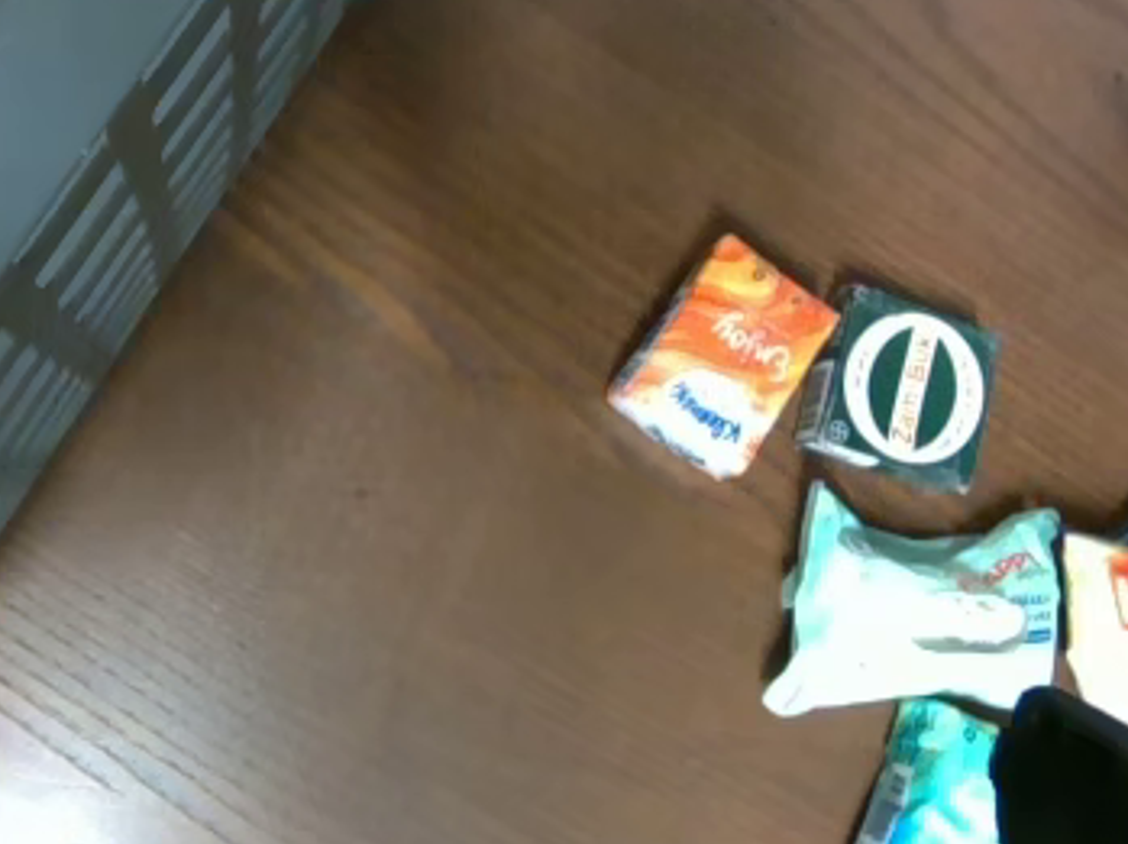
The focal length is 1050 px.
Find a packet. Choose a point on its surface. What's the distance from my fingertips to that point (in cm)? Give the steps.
Where the fingertips would meet: at (470, 752), depth ≈ 9.5 cm
Packet: at (929, 616), depth ≈ 36.6 cm
Forward = object depth - fingertip depth = 36.6 - 9.5 = 27.1 cm
Right of the fingertips ≈ 15.8 cm
Down from the fingertips ≈ 4.9 cm
Straight-line distance = sqrt(forward^2 + right^2 + down^2) = sqrt(27.1^2 + 15.8^2 + 4.9^2) = 31.7 cm
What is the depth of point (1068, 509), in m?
0.419
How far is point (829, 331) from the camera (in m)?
0.381
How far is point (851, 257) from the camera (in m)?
0.417
